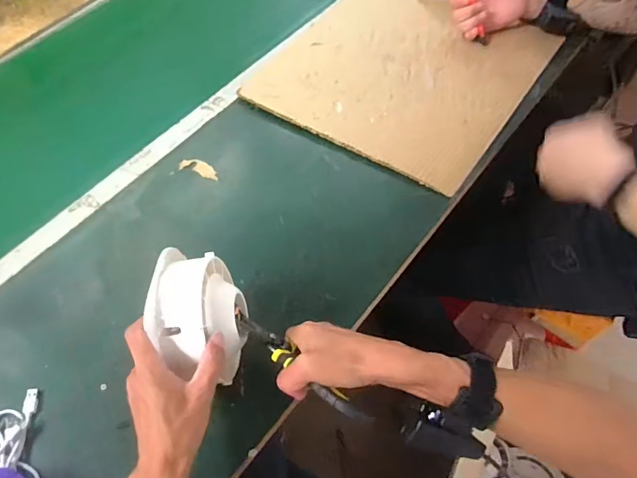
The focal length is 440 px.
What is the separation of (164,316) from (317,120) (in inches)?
17.99

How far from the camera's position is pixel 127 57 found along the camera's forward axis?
911 millimetres

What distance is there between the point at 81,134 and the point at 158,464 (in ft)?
2.512

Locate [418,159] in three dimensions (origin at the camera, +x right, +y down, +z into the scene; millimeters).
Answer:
(142, -112, 699)

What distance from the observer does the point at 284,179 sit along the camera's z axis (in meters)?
0.663

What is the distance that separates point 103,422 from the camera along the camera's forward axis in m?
0.444

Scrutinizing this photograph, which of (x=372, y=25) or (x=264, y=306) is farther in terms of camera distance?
(x=372, y=25)

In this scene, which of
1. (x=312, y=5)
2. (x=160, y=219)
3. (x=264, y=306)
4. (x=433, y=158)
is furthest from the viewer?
(x=312, y=5)

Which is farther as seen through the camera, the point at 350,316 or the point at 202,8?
the point at 202,8

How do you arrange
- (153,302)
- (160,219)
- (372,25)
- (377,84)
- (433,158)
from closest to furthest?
(153,302)
(160,219)
(433,158)
(377,84)
(372,25)

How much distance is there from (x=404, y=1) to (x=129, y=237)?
70.8 centimetres

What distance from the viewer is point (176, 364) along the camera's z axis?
1.239 ft

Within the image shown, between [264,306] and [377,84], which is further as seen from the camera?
[377,84]

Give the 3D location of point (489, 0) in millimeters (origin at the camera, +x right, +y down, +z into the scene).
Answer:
(277, -393, 843)

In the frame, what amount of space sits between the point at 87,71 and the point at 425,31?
65.3 centimetres

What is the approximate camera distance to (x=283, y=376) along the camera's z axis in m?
0.379

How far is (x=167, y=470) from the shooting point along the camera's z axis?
32.8 centimetres

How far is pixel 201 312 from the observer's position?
0.381m

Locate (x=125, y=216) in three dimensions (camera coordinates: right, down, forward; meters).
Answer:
(-0.277, -0.032, 0.603)

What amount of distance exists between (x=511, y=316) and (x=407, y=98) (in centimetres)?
86.2

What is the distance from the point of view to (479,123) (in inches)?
29.31

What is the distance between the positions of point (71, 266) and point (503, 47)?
0.795 m

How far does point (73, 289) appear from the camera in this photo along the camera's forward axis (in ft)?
1.732
